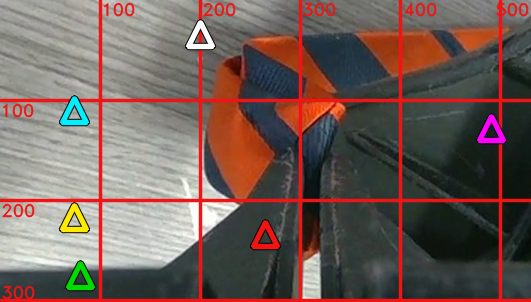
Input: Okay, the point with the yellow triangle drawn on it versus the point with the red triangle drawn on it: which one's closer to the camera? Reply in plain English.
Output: Pretty sure it's the point with the red triangle drawn on it.
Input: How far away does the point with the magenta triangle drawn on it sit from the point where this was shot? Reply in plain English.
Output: That's 15.2 cm.
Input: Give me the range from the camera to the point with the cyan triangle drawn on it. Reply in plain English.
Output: Approximately 20.0 cm.
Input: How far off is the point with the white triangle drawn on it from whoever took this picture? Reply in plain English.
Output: 20.8 cm.
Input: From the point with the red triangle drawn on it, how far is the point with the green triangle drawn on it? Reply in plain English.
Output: Somewhere around 6.1 cm.
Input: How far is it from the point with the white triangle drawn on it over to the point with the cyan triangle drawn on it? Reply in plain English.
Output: Estimated: 4.5 cm.
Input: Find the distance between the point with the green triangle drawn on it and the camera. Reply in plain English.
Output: Roughly 3.6 cm.
